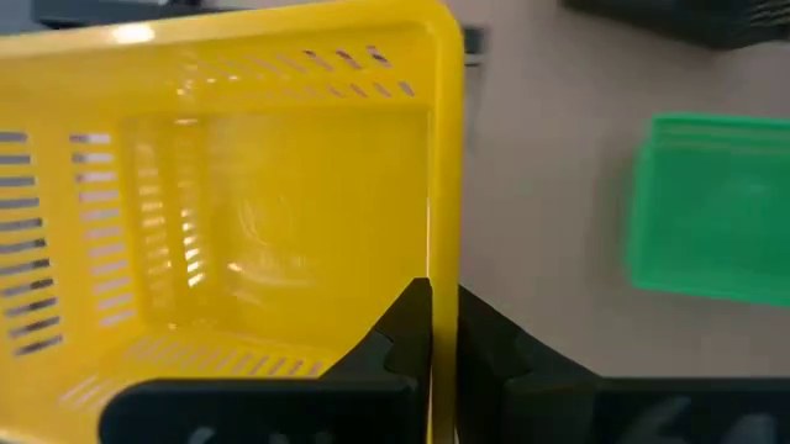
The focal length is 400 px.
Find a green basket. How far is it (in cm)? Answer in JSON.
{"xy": [709, 230], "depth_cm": 30.4}
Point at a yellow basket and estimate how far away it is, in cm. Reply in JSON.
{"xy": [231, 142], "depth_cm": 19.7}
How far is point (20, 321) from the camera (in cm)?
17.4
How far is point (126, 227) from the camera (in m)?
0.211
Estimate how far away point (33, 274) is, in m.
0.178
